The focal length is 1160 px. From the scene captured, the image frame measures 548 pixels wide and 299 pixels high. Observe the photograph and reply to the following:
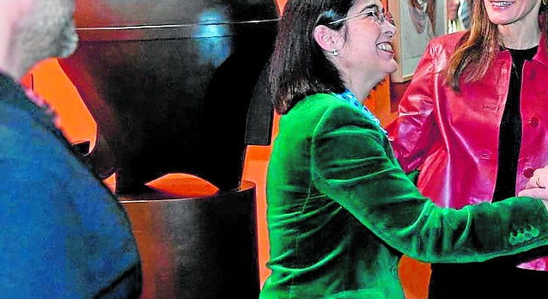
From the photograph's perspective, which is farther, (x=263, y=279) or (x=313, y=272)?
(x=263, y=279)

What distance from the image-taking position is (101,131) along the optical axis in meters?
2.53

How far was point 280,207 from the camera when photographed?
2.37 m

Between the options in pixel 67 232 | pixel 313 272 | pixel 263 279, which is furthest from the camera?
pixel 263 279

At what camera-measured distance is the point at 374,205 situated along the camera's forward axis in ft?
7.53

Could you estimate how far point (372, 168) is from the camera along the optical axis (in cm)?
230

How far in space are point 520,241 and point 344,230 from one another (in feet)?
1.36

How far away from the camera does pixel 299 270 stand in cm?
236

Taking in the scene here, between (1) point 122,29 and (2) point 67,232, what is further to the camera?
(1) point 122,29

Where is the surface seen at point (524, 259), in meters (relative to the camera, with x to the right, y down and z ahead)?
(0.61, 0.27, 2.77)

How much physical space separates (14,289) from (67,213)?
3.6 inches

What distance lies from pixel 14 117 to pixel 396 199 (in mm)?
1294

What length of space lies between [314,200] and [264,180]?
4.26ft

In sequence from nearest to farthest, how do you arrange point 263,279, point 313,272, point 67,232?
point 67,232, point 313,272, point 263,279

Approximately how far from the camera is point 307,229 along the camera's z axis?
2.35 metres

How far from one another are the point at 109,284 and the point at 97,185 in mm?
101

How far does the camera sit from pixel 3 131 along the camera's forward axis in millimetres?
1107

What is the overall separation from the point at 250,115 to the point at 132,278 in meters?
1.41

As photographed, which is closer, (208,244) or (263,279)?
(208,244)

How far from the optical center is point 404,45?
383 centimetres

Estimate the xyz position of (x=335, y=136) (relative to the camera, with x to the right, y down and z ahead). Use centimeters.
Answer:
(12, -3, 229)

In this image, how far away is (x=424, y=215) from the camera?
2.36 meters

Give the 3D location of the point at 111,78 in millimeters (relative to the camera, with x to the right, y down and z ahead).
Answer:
(-332, -146, 2405)
